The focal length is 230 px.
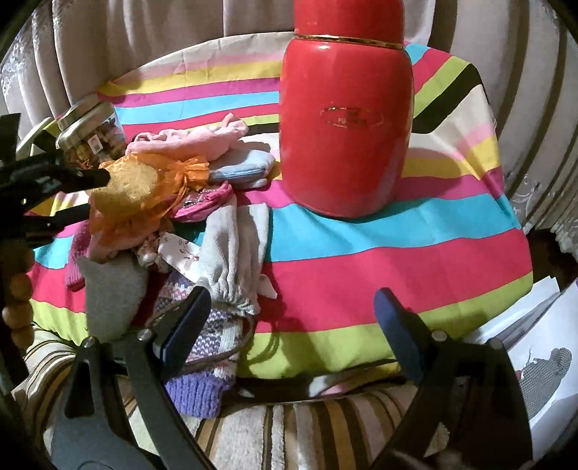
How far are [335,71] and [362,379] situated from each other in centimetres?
22.6

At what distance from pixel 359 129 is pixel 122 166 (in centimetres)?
23.2

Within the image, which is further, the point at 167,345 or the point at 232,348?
the point at 232,348

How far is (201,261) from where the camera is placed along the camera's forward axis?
0.157 metres

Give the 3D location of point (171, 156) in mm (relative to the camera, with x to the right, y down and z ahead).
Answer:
(-124, -81, 204)

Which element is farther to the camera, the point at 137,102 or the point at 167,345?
the point at 137,102

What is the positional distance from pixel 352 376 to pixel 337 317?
51mm

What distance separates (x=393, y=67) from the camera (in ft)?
0.359

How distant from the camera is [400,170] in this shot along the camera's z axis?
0.191m

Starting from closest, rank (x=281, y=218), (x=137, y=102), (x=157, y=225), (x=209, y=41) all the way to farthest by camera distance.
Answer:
(x=157, y=225) → (x=281, y=218) → (x=209, y=41) → (x=137, y=102)

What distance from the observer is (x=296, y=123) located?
166mm

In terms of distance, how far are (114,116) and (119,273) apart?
319mm

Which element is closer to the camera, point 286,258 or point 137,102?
point 286,258

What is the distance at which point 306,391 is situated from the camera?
0.475ft

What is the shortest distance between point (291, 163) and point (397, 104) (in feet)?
0.356

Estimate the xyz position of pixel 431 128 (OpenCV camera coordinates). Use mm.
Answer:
(263, -196, 324)

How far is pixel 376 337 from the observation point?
155mm

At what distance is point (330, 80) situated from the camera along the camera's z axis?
0.125 meters

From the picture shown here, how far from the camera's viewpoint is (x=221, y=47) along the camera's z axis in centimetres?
38.6

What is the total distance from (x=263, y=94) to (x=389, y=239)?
446mm

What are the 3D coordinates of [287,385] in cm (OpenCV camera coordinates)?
(-0.2, 11.8, 14.8)

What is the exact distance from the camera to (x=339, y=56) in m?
0.112

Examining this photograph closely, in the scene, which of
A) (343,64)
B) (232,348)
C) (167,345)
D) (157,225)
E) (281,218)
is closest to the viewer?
(167,345)
